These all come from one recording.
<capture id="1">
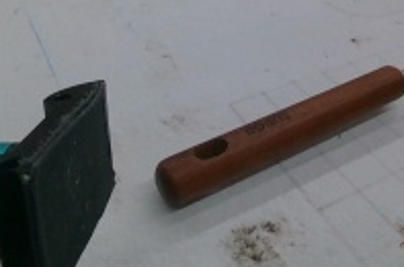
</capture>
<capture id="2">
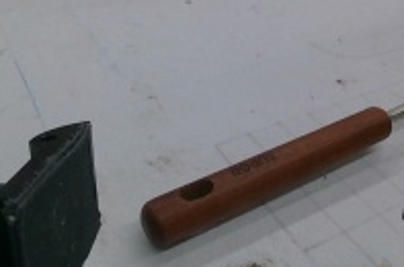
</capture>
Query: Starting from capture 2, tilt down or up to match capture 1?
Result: Down
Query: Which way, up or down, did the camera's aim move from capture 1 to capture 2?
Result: Up
